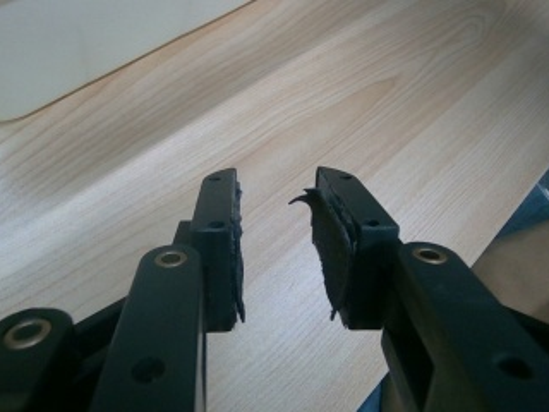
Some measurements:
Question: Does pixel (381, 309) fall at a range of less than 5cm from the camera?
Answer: No

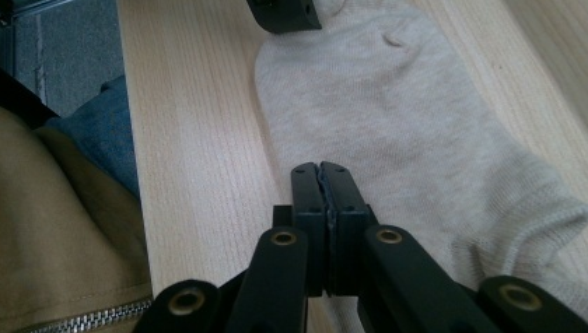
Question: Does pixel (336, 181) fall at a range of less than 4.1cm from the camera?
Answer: No

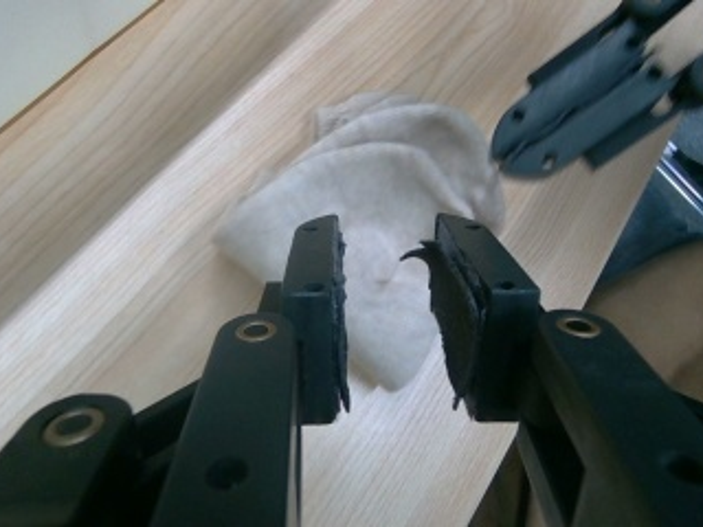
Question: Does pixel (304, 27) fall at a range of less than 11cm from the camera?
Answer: No

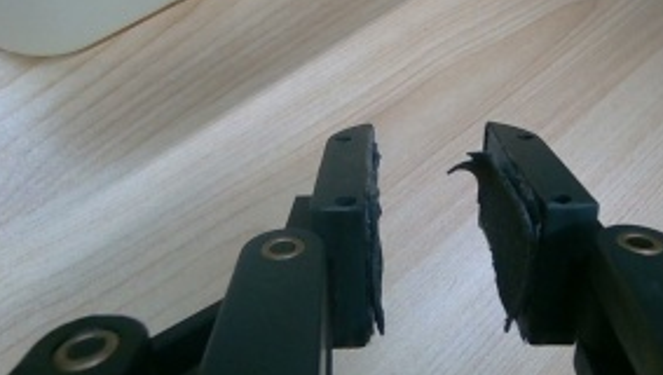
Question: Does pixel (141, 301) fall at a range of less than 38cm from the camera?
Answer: Yes

